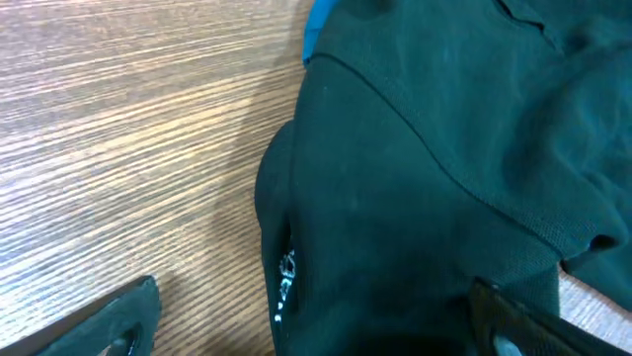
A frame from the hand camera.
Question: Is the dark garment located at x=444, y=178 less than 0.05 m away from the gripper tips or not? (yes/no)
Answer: no

